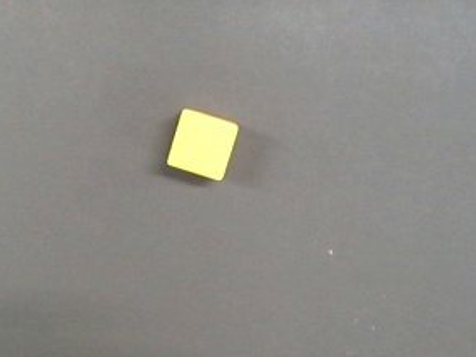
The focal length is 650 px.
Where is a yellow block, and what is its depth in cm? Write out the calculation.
Pixel: (202, 140)
Endpoints: (174, 135), (231, 153)
Size in pixels = sqrt((231 - 174)^2 + (153 - 135)^2) = 60 px
True size ≈ 5.1 cm
Depth = focal length * true size / size in pixels = 650 * 5.1 / 60 = 55.2 cm
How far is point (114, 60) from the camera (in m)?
0.592
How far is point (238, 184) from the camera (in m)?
0.607
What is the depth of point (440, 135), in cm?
59.1
